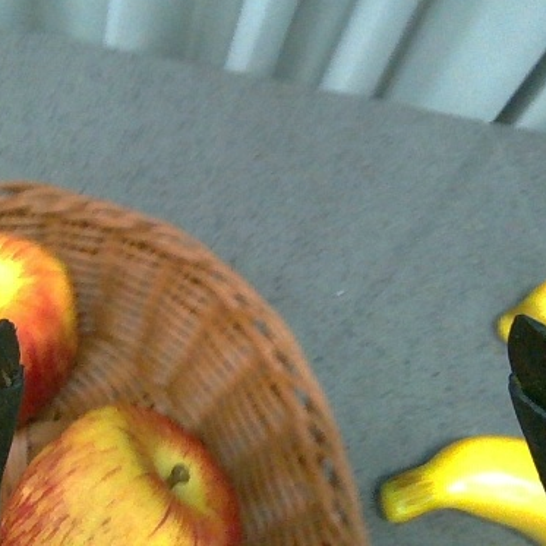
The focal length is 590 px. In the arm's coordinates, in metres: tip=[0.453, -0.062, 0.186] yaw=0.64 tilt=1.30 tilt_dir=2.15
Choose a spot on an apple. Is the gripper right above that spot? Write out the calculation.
Apple: pixel (128, 479)
Going straight down, the gripper lands at: (163, 482)
Error right in the picture ≈ -0.010 m
Error up in the picture ≈ 0.000 m
Picture right, in the arm's axes = (cos(yaw), sin(yaw)) = (cos(0.64), sin(0.64)) = (0.802, 0.597)
Picture up, in the arm's axes = (-sin(yaw), cos(yaw)) = (-0.597, 0.802)
Move = error right × picture right + error up × picture up = -0.010 × (0.802, 0.597) + 0.000 × (-0.597, 0.802) = (-0.008, -0.006) m
Target = tip + move = (0.453, -0.062) + (-0.008, -0.006) = (0.445, -0.068) m
Length of the move = √((-0.008)² + (-0.006)²) = 0.010 m
Lined up (within 0.02 m)? 0.010 < 0.02, so yes
